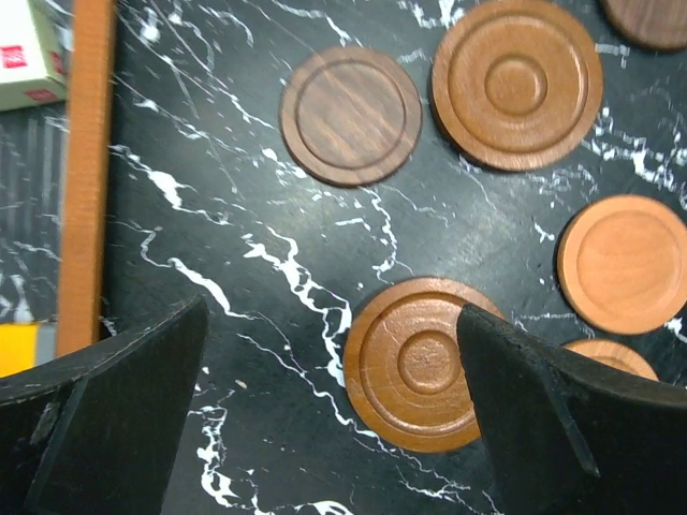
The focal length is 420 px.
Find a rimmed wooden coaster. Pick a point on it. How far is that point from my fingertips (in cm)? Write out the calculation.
Where the fingertips would meet: pixel (330, 313), depth ≈ 14.9 cm
Rimmed wooden coaster: pixel (351, 112), depth ≈ 26.5 cm
Ahead = object depth − fingertip depth = 26.5 − 14.9 = 11.6 cm
Right of the fingertips ≈ 1.2 cm
Down from the fingertips ≈ -11.2 cm
Straight-line distance = √(ahead² + right² + down²) = √(11.6² + 1.2² + (-11.2)²) = 16.2 cm
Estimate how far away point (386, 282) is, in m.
0.27
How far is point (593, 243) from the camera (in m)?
0.27
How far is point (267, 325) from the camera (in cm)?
26.7
